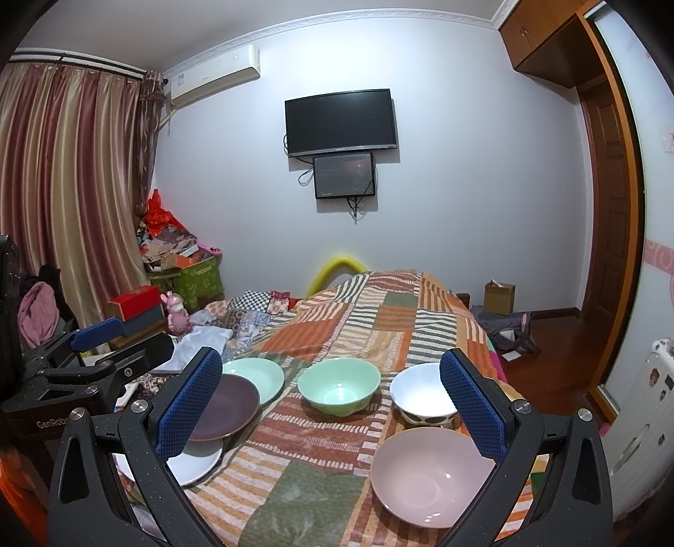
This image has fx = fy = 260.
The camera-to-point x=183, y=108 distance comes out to 1.7 m.
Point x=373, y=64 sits 1.4 m from the camera.
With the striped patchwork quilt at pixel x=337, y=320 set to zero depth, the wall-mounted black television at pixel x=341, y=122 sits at 0.7 m.
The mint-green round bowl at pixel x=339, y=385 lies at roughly 0.5 m from the camera.
